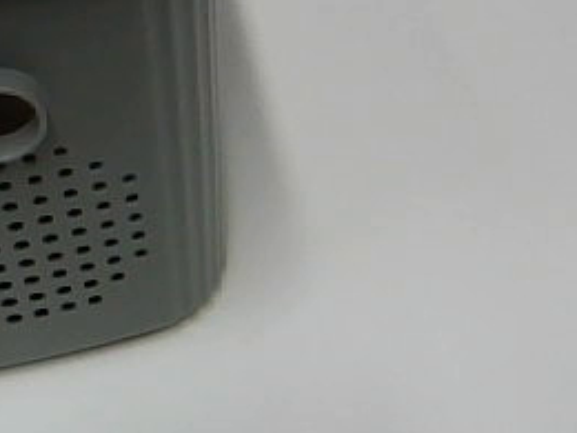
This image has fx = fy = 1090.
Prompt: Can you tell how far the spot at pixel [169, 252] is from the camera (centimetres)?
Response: 41.3 centimetres

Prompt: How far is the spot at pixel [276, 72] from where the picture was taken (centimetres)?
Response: 56.9 centimetres

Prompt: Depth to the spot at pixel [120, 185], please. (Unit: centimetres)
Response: 37.4 centimetres

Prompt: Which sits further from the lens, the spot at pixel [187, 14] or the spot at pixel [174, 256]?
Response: the spot at pixel [174, 256]

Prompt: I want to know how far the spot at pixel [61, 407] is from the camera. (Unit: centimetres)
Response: 42.9 centimetres

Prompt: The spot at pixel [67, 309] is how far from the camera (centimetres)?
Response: 41.7 centimetres

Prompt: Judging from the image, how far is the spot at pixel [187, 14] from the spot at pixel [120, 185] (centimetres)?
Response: 6.9 centimetres

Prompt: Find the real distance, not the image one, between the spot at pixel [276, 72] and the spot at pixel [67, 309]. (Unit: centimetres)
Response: 20.4 centimetres

